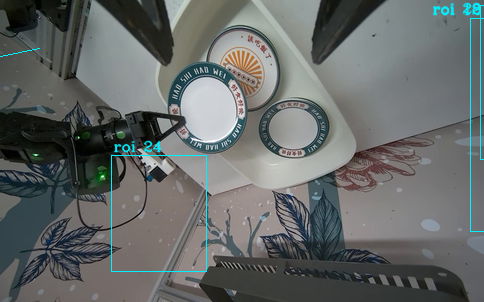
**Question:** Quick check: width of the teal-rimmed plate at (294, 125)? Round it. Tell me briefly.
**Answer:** The breadth of the teal-rimmed plate at (294, 125) is about 18 cm.

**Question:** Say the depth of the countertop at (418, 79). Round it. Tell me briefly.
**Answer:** Seen from the camera, the countertop at (418, 79) lies at a depth of 34 cm.

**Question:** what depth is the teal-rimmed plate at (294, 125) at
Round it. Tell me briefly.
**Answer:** The teal-rimmed plate at (294, 125) sits 47 cm from the camera.

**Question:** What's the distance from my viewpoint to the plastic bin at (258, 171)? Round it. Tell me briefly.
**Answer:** The range from the camera to the plastic bin at (258, 171) is 58 cm.

